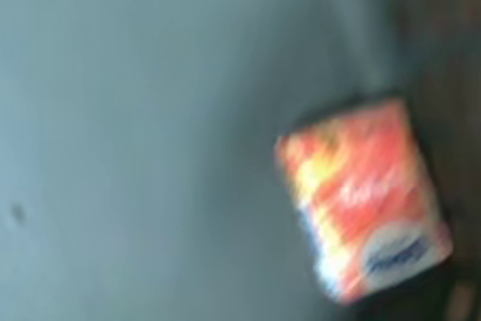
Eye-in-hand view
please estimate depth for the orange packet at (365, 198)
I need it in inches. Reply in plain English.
Looking through the camera, the orange packet at (365, 198) is about 11.6 inches away.
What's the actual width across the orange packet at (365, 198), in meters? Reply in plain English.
The orange packet at (365, 198) has a width of 0.059 meters.
